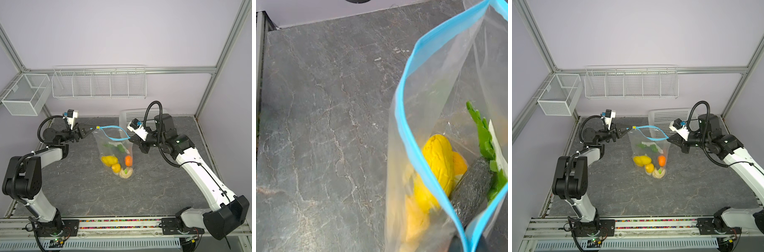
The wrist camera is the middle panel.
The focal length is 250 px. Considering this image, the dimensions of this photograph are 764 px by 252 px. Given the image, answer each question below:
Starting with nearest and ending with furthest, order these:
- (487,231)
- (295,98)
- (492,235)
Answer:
(487,231) < (492,235) < (295,98)

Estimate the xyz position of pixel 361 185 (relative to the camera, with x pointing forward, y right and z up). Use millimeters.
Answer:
(454, -27, -89)

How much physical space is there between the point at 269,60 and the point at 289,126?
184mm

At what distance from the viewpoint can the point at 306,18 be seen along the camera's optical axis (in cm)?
76.7

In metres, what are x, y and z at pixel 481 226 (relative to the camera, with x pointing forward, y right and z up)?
(0.085, 0.034, -0.033)

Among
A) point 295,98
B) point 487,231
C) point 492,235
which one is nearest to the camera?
point 487,231

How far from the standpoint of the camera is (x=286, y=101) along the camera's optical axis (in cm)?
57.9

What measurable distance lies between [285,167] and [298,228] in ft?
0.335

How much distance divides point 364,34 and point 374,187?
0.362 m

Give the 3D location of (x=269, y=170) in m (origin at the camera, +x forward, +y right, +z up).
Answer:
(0.507, -0.170, -0.065)

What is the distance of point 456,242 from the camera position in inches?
3.34

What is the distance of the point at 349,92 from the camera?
0.560 meters

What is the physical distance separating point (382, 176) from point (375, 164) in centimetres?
2.5

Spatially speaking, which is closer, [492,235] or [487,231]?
[487,231]

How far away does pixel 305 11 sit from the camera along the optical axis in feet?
2.464

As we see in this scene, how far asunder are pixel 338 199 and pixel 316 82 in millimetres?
245

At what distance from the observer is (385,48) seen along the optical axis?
609mm

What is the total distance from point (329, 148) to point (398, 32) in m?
0.306

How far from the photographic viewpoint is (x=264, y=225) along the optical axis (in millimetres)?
460

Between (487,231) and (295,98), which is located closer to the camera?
(487,231)

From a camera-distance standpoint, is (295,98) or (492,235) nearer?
(492,235)

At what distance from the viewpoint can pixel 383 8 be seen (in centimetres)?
73.0

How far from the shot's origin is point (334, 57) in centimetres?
62.0
